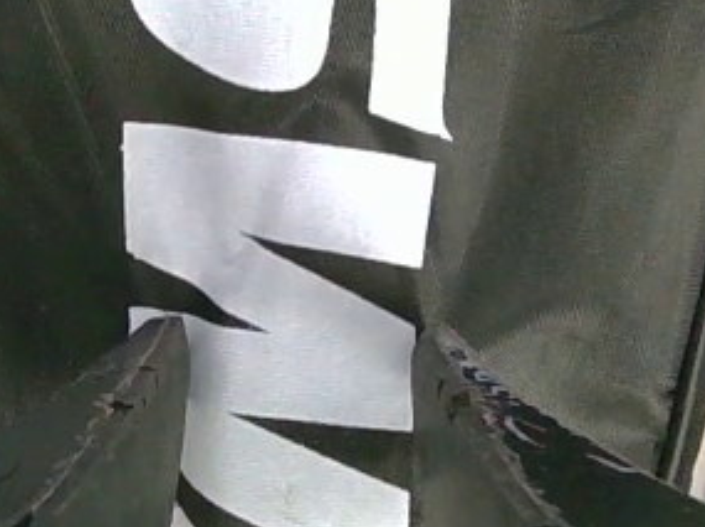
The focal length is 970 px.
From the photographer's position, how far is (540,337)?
17.3 cm

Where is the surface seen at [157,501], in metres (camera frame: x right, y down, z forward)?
(-0.024, 0.029, 0.117)

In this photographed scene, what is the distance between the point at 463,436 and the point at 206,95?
0.066 metres

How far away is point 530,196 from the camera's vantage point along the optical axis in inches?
6.43

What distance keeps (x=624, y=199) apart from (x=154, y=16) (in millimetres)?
89

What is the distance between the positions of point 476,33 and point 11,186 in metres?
0.074

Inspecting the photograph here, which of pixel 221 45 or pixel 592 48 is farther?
pixel 592 48

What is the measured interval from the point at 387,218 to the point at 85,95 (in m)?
0.049

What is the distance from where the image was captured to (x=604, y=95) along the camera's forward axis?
16.5 cm

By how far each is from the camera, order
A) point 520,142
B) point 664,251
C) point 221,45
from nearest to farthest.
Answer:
1. point 221,45
2. point 520,142
3. point 664,251

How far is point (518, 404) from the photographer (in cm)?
10.9

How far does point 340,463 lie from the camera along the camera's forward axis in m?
0.158

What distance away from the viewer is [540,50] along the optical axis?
0.512 ft

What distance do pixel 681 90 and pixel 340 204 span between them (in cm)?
6.9

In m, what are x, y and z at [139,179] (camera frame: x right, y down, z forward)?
(-0.032, -0.013, 0.142)

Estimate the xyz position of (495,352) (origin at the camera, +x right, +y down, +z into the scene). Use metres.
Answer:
(0.025, 0.015, 0.169)

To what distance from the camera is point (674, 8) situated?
166 mm

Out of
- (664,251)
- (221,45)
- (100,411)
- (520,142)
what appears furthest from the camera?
(664,251)

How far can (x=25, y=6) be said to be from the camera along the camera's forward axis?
0.434 ft

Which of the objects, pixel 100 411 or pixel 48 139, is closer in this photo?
pixel 100 411

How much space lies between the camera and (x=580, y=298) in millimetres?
175

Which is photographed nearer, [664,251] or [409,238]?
[409,238]
